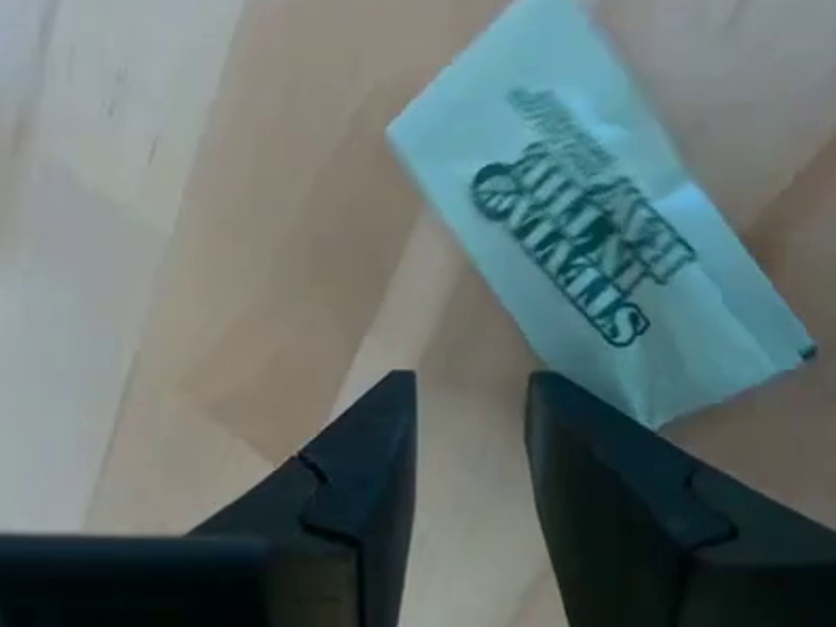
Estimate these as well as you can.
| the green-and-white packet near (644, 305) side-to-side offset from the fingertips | right: 0.023 m |
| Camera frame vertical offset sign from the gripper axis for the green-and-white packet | up |
